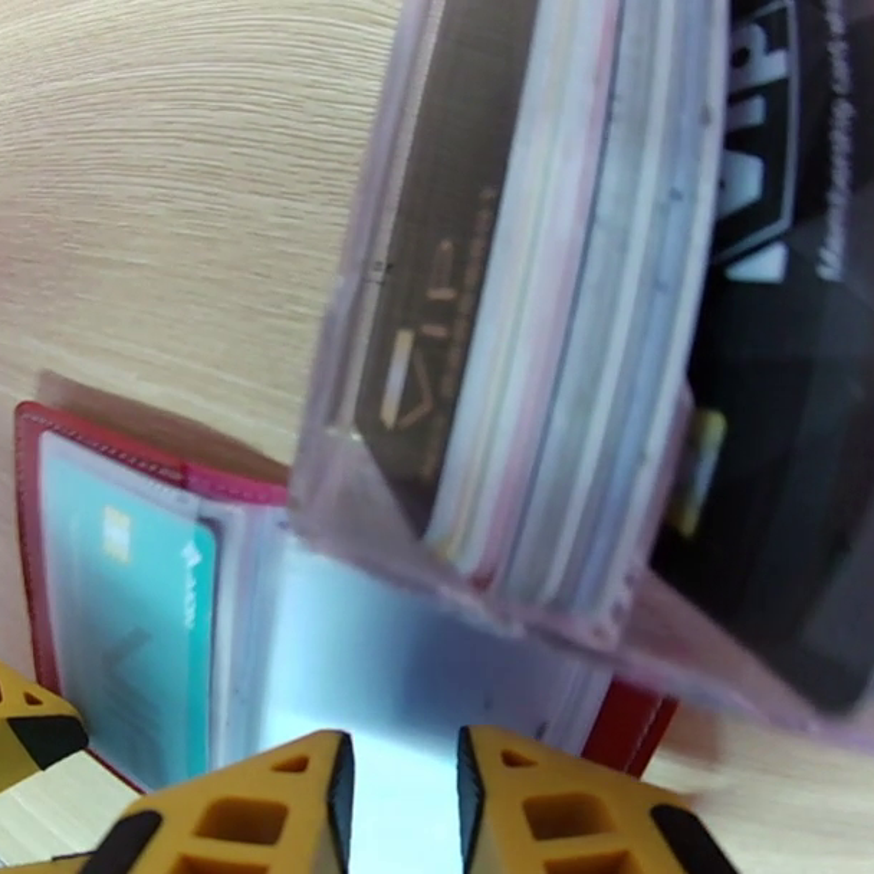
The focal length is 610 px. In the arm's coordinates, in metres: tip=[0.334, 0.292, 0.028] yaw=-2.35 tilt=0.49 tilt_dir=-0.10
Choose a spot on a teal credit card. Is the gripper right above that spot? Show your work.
Teal credit card: at (132, 554)
Where the gripper would land: (430, 720)
Offset right in the image: about -0.062 m
Offset up in the image: about 0.026 m
Image right, in the arm's axes = (cos(yaw), sin(yaw)) = (cos(-2.35), sin(-2.35)) = (-0.703, -0.711)
Image up, in the arm's axes = (-sin(yaw), cos(yaw)) = (0.711, -0.703)
Move = offset right * image right + offset up * image up = -0.062 * (-0.703, -0.711) + 0.026 * (0.711, -0.703) = (0.062, 0.026) m
Target = tip + move = (0.334, 0.292) + (0.062, 0.026) = (0.396, 0.318) m
Length of the move = sqrt(0.062^2 + 0.026^2) = 0.067 m
Lined up (within 0.02 m)? 0.067 >= 0.02, so no
